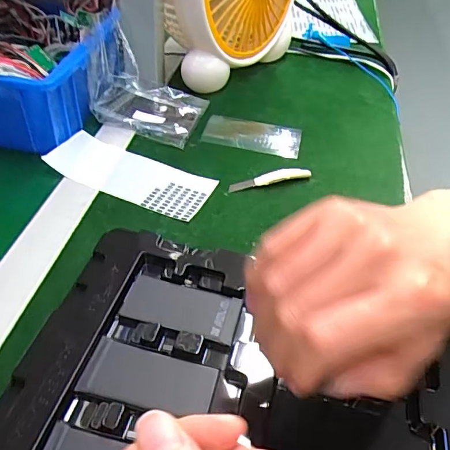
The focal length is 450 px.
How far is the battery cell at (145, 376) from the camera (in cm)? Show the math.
Edges: (87, 363), (211, 397)
Actual span across the view ≈ 7.7 cm
Span in pixels = √((211 − 87)² + (397 − 363)²) = 129 px
Depth = focal length × actual span ÷ span in pixels = 450 × 7.7 ÷ 129 = 26.9 cm
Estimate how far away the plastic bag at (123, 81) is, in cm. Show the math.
Edges: (92, 32), (196, 124)
Actual span across the view ≈ 15.3 cm
Span in pixels = √((196 − 92)² + (124 − 32)²) = 139 px
Depth = focal length × actual span ÷ span in pixels = 450 × 15.3 ÷ 139 = 49.5 cm
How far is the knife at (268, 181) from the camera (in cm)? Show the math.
Edges: (229, 186), (309, 170)
Actual span across the view ≈ 8.2 cm
Span in pixels = √((309 − 229)² + (186 − 170)²) = 82 px
Depth = focal length × actual span ÷ span in pixels = 450 × 8.2 ÷ 82 = 45.0 cm
